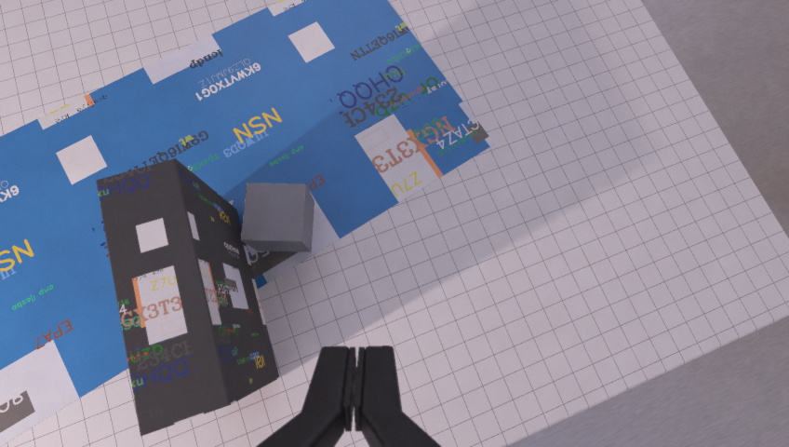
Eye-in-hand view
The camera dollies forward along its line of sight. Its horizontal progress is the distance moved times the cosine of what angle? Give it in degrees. 76°
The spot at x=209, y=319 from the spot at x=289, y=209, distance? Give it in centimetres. 10 cm
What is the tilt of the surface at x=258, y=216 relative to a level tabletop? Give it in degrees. 0°
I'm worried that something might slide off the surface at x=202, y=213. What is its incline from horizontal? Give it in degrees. 90°
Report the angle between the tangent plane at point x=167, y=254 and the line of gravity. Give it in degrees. 90°
